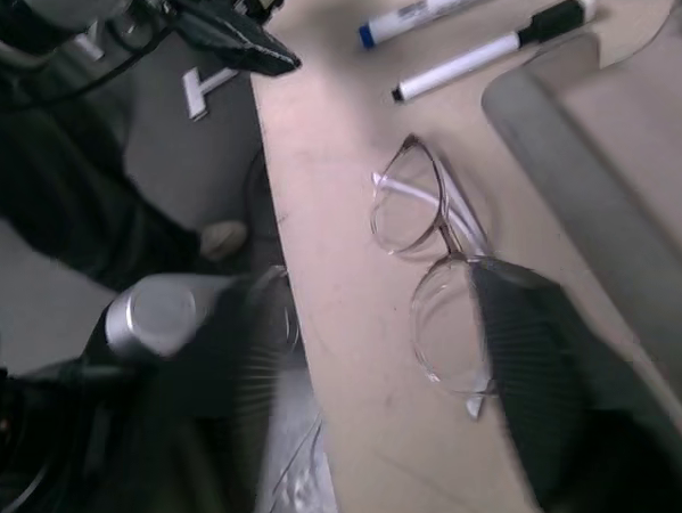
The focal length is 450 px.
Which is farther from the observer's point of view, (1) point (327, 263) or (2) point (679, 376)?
(1) point (327, 263)

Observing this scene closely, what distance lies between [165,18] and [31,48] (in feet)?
0.46

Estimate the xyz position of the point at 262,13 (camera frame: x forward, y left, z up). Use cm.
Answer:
(23.6, 4.2, 13.0)

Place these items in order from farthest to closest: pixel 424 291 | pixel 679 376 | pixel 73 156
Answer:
pixel 73 156 → pixel 424 291 → pixel 679 376

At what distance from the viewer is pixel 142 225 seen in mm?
977

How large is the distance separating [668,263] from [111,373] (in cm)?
40.9

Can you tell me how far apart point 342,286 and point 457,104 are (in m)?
0.12

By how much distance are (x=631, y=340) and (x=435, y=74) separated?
165 mm

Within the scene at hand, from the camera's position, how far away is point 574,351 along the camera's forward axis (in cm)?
7.0

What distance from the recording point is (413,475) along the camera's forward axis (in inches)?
6.51

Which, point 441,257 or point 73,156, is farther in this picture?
point 73,156

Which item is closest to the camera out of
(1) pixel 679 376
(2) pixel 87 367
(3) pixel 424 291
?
(1) pixel 679 376

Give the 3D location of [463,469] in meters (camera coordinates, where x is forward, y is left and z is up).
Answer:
(0.160, -0.044, -0.076)

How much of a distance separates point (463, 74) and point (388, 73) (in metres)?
0.04

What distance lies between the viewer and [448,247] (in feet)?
0.66

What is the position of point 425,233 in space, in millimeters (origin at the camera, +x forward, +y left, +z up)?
(210, -39, 11)

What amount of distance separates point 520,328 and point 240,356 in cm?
4.9

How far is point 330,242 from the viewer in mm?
229

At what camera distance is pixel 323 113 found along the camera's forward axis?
0.896 ft

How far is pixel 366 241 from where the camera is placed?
221 mm

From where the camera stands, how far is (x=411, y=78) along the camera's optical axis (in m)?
0.25

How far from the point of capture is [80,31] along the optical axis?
0.28 m

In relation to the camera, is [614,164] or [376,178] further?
[376,178]
